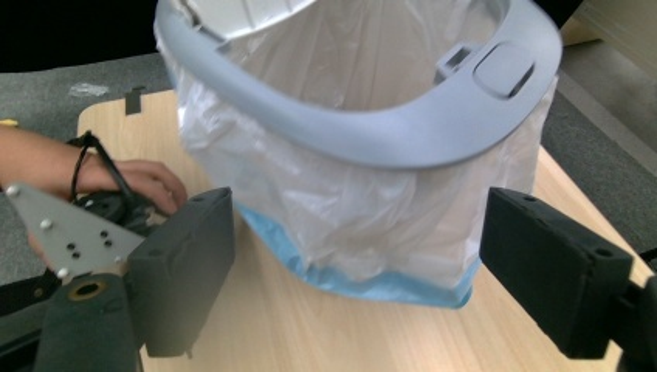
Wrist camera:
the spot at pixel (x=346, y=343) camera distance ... 0.317 metres
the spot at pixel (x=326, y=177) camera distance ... 0.153 metres
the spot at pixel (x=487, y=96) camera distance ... 0.148 metres
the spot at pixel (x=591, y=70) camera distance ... 1.607 metres
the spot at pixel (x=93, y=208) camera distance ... 0.255 metres
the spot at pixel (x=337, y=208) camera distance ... 0.158 metres
